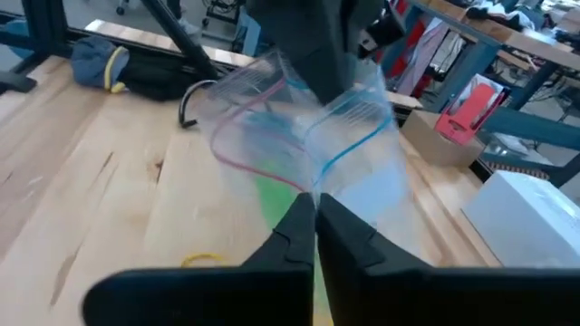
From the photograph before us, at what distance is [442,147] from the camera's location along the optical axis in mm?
504

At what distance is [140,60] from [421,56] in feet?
9.069

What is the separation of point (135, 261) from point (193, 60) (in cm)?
32.5

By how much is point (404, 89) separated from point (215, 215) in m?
2.877

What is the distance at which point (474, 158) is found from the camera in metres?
0.545

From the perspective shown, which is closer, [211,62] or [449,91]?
[211,62]

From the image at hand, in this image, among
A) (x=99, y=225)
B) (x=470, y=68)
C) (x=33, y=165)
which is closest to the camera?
(x=99, y=225)

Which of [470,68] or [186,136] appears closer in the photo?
[186,136]

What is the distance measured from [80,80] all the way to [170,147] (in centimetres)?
16.1

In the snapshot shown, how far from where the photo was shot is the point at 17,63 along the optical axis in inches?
14.93

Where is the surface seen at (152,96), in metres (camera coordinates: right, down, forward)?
(-0.189, -0.091, 0.408)

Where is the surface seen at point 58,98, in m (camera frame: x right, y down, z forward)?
(-0.281, -0.077, 0.356)

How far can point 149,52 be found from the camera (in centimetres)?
48.2

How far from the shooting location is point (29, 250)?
0.218m

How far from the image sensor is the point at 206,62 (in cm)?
46.0

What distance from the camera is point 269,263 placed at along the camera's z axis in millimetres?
60

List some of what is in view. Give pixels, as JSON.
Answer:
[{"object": "clear plastic bag", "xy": [308, 144]}]

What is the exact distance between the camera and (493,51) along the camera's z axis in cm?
107.3
